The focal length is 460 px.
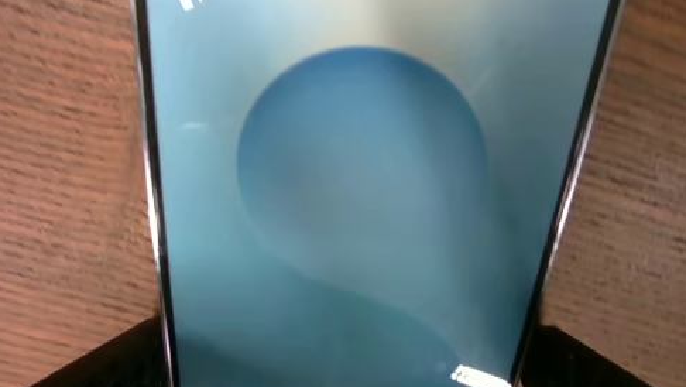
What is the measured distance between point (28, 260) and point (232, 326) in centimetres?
4.5

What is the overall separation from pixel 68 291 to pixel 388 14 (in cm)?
8.6

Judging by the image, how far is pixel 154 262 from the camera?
0.094 m

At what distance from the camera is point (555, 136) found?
7.7 centimetres

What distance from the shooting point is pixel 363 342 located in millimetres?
90

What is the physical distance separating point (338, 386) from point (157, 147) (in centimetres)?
5.9

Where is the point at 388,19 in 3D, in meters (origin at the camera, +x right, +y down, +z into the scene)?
(0.007, -0.026, 0.068)

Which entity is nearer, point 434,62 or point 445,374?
point 434,62

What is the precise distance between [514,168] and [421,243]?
2.1cm

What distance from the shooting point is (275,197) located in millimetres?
80

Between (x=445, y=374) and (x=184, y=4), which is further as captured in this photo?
(x=445, y=374)

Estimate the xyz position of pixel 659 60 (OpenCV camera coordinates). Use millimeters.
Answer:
(56, -24, 78)

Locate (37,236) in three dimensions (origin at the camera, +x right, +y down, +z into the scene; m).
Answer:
(-0.061, 0.009, 0.093)

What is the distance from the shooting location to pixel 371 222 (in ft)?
0.264

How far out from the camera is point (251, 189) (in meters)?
0.079

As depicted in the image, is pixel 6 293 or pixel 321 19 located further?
pixel 6 293

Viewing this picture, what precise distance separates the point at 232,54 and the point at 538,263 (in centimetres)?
6.6

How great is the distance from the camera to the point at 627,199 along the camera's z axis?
0.290 ft

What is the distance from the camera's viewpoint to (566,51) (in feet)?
0.236

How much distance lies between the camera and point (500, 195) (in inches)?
3.13
